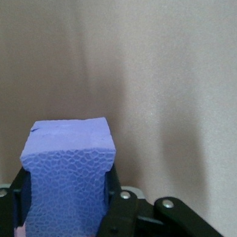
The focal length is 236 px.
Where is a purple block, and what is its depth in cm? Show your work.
Position in the image: (67, 180)
Opposite edges: (30, 177), (106, 177)
Apparent size = 106 - 30 = 76 px
Physical size ≈ 4.4 cm
Distance = focal length * physical size / apparent size = 236 * 4.4 / 76 = 13.7 cm
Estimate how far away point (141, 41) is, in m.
0.179
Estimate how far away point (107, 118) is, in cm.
19.4
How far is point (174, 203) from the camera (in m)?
0.107
